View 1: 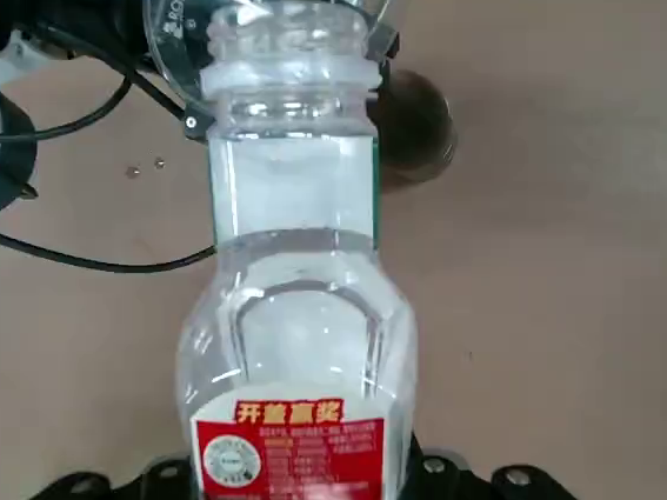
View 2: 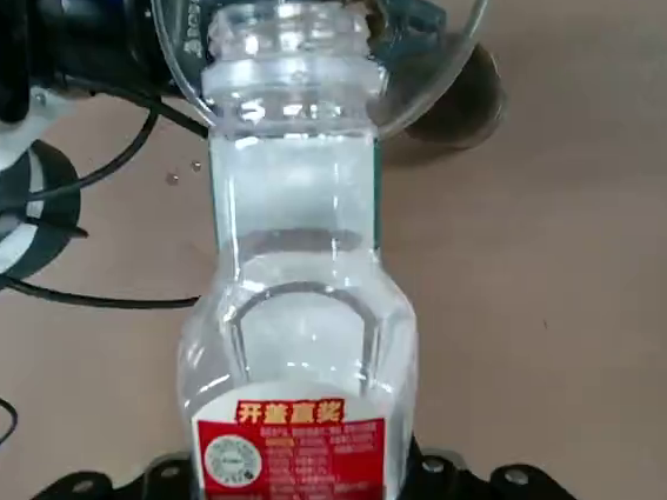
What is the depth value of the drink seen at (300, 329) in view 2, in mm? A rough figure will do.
About 98mm from the camera.
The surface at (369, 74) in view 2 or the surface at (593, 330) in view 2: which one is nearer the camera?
The surface at (369, 74) in view 2 is the nearer one.
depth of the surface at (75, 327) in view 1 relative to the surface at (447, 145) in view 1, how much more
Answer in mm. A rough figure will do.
The surface at (75, 327) in view 1 is 243mm farther back.
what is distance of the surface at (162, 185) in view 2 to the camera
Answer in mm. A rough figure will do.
Estimated at 652mm.
